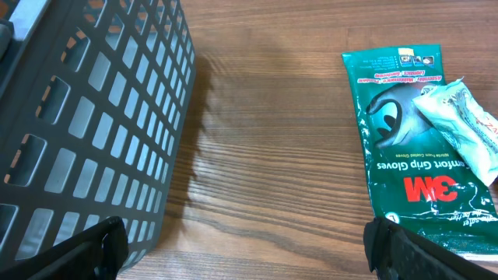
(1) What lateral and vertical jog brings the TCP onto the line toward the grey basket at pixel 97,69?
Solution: 107 mm left, 39 mm up.
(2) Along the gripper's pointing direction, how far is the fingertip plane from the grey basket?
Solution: 110 mm.
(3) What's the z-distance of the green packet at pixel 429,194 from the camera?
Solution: 300 mm.
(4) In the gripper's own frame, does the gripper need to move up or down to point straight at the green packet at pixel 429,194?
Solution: Down.
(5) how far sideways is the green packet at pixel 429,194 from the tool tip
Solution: 217 mm right.
